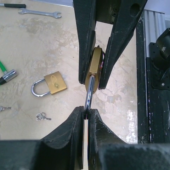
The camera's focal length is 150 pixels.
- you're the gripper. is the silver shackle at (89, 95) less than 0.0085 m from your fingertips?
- No.
